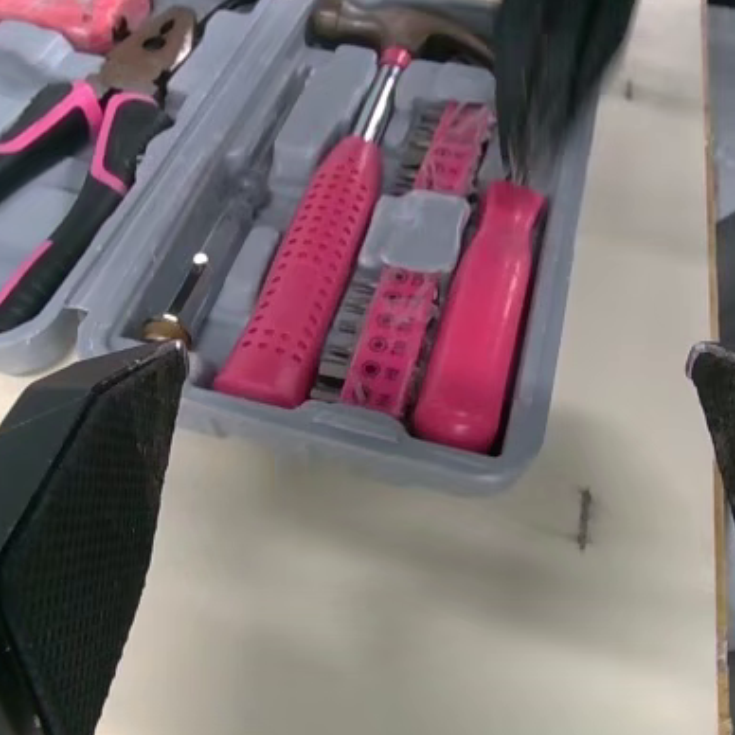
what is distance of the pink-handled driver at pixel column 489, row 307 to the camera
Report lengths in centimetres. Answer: 20.3 cm or so.
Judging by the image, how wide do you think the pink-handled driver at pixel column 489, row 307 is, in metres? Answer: My estimate is 0.022 m.
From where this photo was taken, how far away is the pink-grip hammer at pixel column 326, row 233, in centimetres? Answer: Maybe 21.7 cm.
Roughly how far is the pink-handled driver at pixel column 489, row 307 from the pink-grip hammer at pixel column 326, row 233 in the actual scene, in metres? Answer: They're about 0.052 m apart.
